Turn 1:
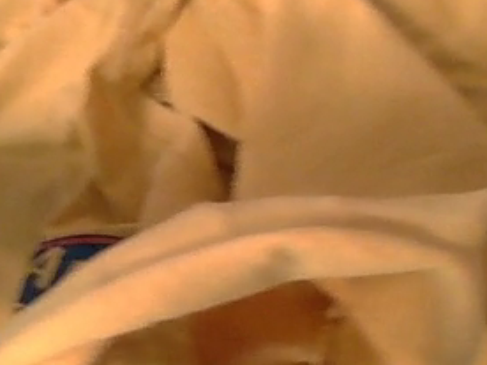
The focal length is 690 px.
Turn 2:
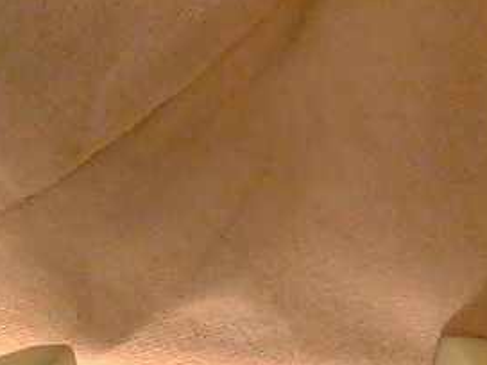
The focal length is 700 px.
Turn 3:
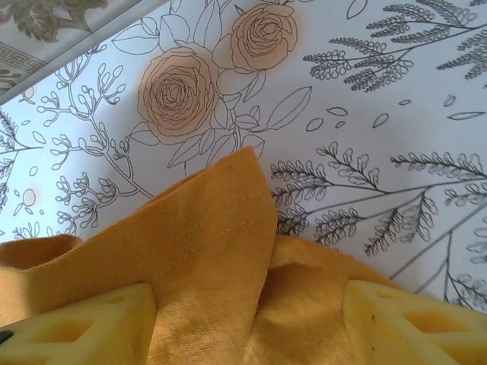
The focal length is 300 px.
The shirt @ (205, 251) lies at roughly 10 centimetres from the camera.
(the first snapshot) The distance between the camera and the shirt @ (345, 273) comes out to 12 centimetres.
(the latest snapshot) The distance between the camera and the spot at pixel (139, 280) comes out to 9 centimetres.
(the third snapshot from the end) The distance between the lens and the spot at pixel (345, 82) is 29 centimetres.
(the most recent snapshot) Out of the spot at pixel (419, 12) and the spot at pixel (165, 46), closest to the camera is the spot at pixel (419, 12).
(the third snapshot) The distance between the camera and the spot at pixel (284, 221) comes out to 11 centimetres.
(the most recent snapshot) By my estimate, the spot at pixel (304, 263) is 10 centimetres from the camera.
